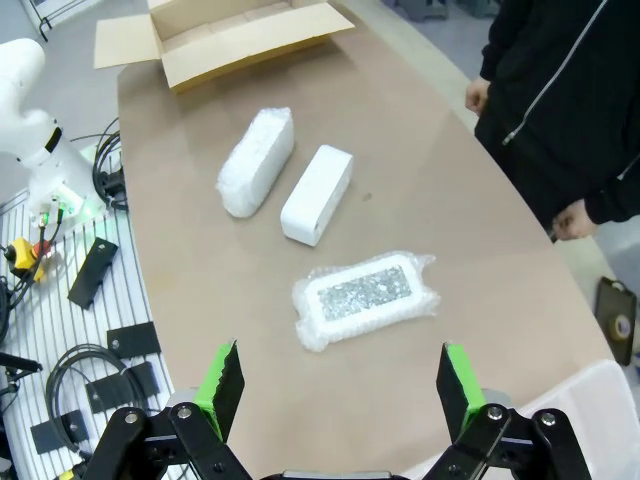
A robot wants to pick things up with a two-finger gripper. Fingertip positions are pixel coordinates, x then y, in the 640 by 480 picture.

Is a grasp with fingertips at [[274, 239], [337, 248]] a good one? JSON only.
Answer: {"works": false, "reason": "slips"}

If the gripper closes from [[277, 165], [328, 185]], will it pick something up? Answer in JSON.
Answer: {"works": false, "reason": "finger_hits_object"}

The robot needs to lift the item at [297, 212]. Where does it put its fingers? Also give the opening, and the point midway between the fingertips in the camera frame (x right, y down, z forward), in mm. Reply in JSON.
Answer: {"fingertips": [[292, 184], [347, 205]], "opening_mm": 84, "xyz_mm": [-1, -73, 496]}

